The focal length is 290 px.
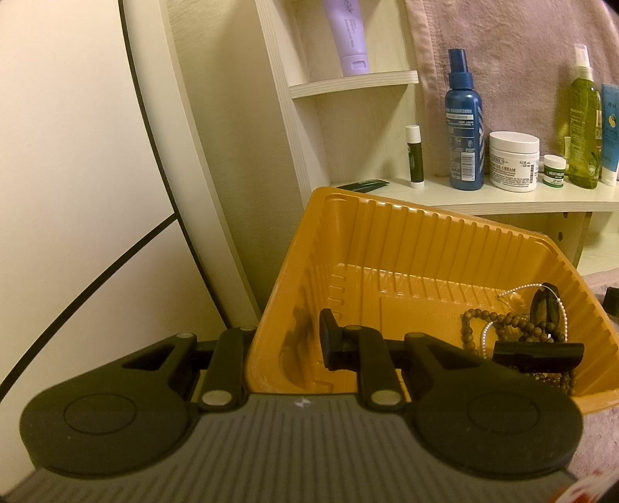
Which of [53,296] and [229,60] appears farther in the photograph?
[229,60]

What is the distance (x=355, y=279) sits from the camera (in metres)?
0.26

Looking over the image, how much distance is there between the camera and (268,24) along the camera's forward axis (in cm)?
20.8

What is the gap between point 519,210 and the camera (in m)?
0.23

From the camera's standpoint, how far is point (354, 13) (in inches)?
8.52

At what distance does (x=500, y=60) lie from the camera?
220mm

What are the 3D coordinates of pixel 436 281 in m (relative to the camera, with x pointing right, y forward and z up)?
(0.136, 0.264, -0.034)

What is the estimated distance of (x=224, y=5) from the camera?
274 mm

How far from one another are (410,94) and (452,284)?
0.726 ft

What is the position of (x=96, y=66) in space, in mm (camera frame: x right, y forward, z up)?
(-251, 237, 223)

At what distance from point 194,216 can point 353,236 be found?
0.843 ft

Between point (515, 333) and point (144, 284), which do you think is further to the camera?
point (144, 284)

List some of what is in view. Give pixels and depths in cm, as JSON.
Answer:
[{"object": "cream wall", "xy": [70, 116], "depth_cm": 21.9}]

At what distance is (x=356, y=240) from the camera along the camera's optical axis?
265 mm

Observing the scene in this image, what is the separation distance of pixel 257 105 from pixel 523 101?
342 millimetres

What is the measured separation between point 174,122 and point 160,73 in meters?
0.07

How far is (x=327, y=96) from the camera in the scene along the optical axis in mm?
319

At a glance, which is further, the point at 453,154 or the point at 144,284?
the point at 144,284
